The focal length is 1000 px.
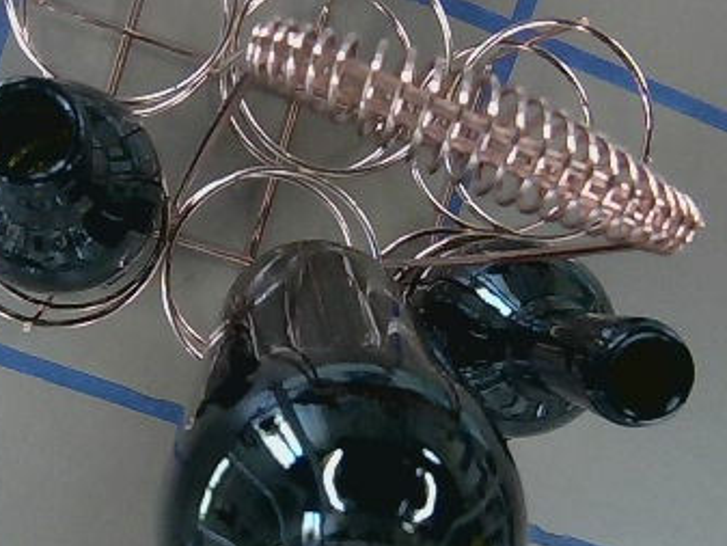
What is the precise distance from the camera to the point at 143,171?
0.322 meters

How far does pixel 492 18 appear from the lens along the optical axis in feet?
1.669

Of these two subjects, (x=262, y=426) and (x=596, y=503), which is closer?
(x=262, y=426)

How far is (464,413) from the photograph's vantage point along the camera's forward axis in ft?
0.640

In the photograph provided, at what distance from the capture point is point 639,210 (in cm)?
19.0

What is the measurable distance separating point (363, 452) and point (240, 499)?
0.078 ft

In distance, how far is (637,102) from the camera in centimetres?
52.8

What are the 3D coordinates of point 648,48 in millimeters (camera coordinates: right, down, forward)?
(145, -115, 526)

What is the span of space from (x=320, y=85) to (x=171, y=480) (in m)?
0.082

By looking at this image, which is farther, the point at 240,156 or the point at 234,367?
the point at 240,156

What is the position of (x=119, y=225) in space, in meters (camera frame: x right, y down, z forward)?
(-0.077, -0.015, 0.312)

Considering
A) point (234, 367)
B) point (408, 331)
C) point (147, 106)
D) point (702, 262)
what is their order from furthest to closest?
point (702, 262)
point (147, 106)
point (408, 331)
point (234, 367)

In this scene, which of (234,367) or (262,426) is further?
(234,367)

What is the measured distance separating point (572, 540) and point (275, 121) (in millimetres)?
272

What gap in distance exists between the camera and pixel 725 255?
54.4 cm

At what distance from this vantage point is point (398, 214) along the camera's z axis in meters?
0.506

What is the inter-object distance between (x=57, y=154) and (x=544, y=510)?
0.381 m

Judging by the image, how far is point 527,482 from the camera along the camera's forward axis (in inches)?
20.98

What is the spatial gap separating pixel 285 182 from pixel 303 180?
1.0cm

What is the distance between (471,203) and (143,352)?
179 mm

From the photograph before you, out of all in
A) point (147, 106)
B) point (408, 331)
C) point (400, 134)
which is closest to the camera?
point (400, 134)

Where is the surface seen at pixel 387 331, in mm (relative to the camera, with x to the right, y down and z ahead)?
(5, 13, 228)

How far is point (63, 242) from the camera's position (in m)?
0.305
